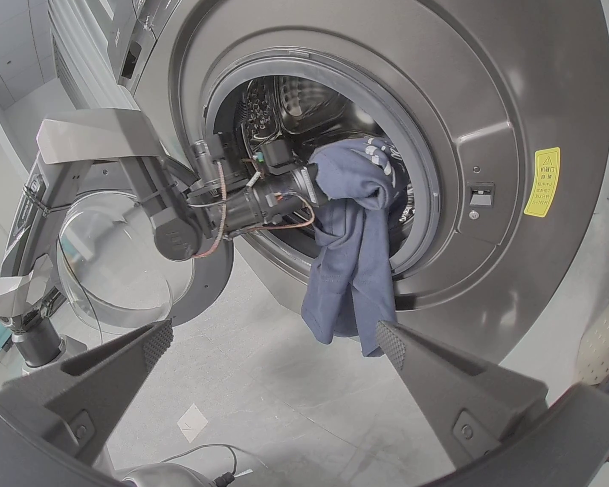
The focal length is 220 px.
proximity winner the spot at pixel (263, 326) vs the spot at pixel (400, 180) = The spot at pixel (400, 180).
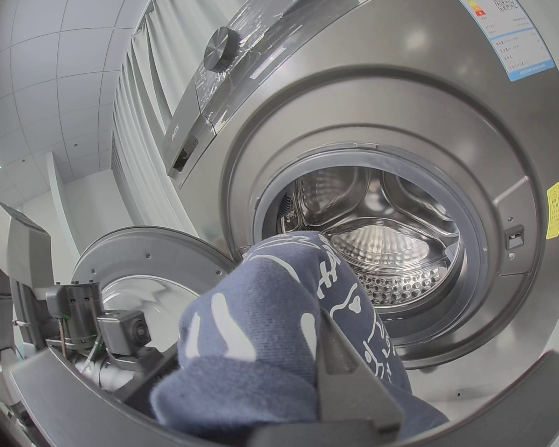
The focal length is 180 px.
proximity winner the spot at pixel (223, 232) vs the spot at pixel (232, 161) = The spot at pixel (232, 161).
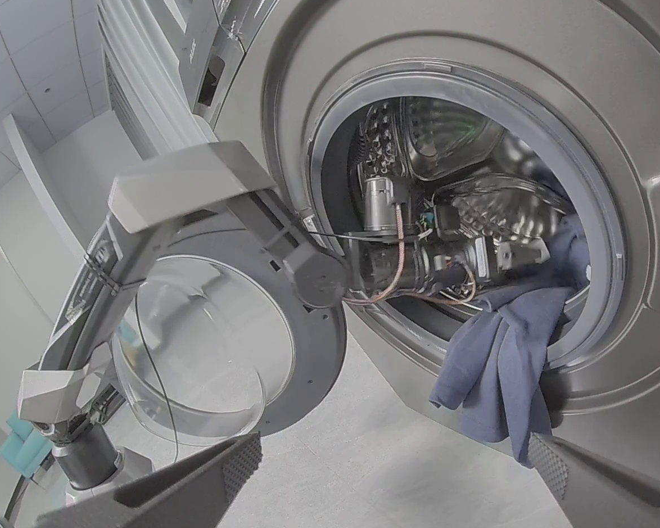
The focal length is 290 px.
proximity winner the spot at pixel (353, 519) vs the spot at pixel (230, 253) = The spot at pixel (230, 253).
